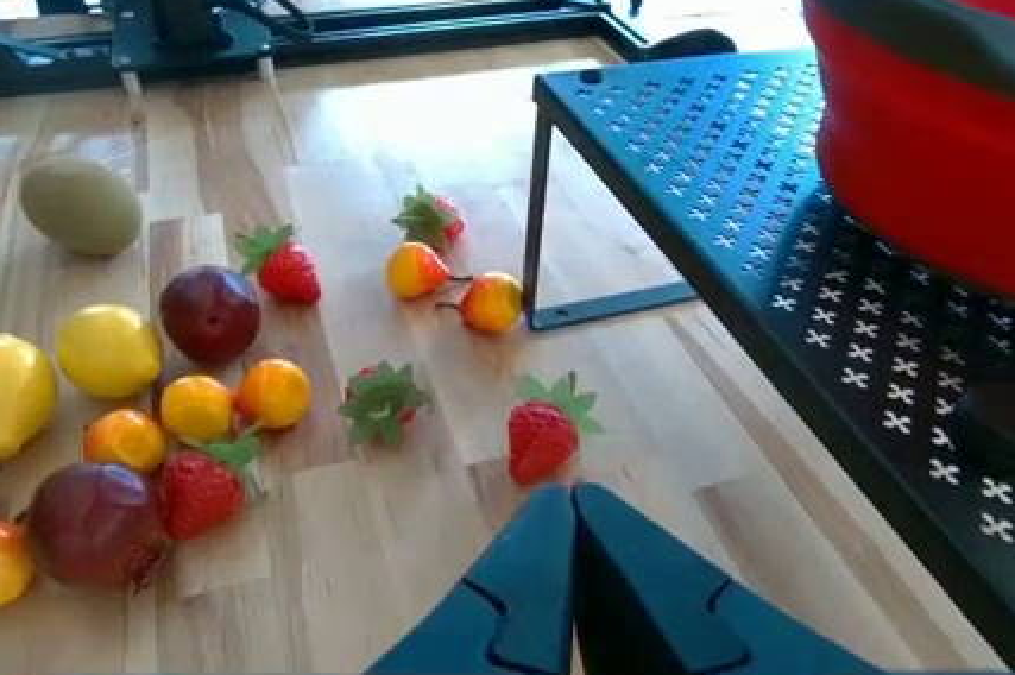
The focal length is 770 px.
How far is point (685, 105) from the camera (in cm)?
31.0
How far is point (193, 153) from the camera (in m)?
0.546
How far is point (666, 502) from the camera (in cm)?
33.5
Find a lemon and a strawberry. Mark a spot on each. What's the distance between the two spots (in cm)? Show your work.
Lemon: pixel (108, 350), depth ≈ 34.7 cm
Strawberry: pixel (552, 421), depth ≈ 33.2 cm
Offset in the image plane ≈ 20.3 cm
Depth offset = 34.7 - 33.2 = 1.5 cm
Total distance = √(offset in the image plane² + depth offset²) = √(20.3² + 1.5²) = 20.4 cm
